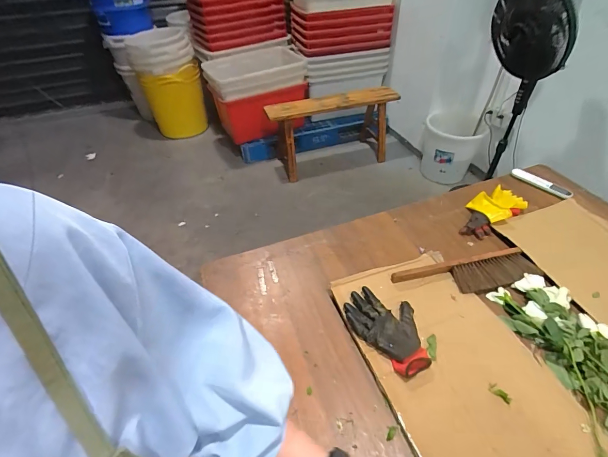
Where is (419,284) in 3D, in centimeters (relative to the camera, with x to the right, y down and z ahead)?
(28.4, 13.8, 80.3)

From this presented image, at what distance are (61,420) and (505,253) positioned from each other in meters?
0.977

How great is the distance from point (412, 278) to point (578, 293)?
41.9 cm

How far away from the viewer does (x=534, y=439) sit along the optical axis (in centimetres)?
56.4

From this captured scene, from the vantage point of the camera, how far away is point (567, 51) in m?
2.094

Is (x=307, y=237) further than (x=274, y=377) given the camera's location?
Yes

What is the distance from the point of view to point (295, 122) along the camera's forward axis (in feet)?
8.662

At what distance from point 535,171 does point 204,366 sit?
146.6cm

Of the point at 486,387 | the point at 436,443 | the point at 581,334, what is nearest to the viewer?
the point at 436,443

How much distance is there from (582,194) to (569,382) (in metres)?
0.828

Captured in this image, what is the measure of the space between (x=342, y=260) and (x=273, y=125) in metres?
1.757

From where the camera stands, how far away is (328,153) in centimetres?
281.6

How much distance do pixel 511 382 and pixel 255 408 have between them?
1.802 feet

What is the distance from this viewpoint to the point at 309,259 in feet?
2.870

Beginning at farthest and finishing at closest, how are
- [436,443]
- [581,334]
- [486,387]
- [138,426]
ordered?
[581,334] → [486,387] → [436,443] → [138,426]

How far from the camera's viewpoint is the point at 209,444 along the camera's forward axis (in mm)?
338

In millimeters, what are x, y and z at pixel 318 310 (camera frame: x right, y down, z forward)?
(33, 191, 762)

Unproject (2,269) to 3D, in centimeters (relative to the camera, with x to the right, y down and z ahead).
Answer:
(-15.5, 2.1, 16.8)

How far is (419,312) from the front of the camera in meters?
0.751

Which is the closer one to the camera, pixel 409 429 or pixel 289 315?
pixel 409 429

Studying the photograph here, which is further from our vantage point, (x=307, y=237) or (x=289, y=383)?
(x=307, y=237)

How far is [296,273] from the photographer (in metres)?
0.841

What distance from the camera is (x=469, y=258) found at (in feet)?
2.802
